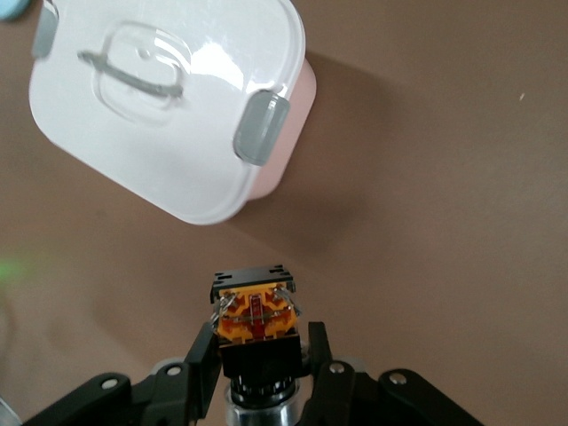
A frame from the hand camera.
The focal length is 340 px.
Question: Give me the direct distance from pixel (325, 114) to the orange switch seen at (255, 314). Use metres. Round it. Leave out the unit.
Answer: 0.37

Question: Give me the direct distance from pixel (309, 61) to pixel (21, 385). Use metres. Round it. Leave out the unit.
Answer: 0.85

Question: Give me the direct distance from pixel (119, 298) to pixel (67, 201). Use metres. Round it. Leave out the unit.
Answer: 0.21

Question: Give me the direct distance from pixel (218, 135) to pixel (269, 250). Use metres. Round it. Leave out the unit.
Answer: 0.21

